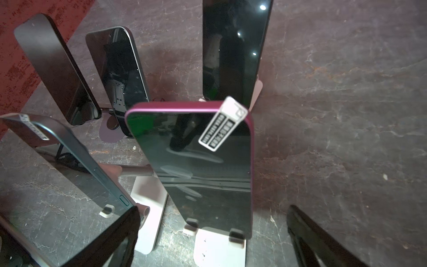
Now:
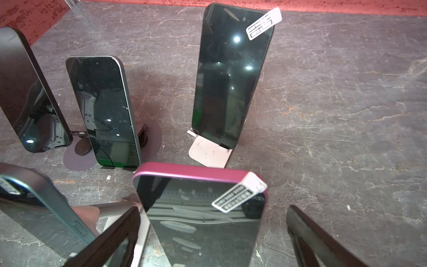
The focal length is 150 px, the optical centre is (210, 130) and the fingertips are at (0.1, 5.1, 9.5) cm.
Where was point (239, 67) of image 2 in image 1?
[245, 15]
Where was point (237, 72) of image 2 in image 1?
[243, 21]
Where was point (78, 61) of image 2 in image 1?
[94, 36]
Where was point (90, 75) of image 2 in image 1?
[107, 52]
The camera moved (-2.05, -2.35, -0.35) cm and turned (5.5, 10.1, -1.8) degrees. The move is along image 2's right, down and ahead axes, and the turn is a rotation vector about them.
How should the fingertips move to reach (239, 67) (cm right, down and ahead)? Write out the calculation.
Match in image 1: (245, 15)
Lens distortion: small, but non-square pixels can throw off triangulation
Depth ≈ 15.7 cm
Right of the camera ≈ 3.0 cm
Down from the camera ≈ -6.1 cm
From the fingertips = (right, down, depth) − fingertips = (3.0, -6.1, 15.7) − (0.1, 5.1, 9.5) = (2.9, -11.2, 6.2) cm
Between the fingers? no
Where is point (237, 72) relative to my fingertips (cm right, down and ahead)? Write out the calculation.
Match in image 1: (243, 21)
Lens distortion: small, but non-square pixels can throw off triangulation
Depth ≈ 16.0 cm
Right of the camera ≈ 2.8 cm
Down from the camera ≈ -5.8 cm
From the fingertips = (right, down, depth) − fingertips = (2.8, -5.8, 16.0) − (0.1, 5.1, 9.5) = (2.7, -10.9, 6.5) cm
Between the fingers? no
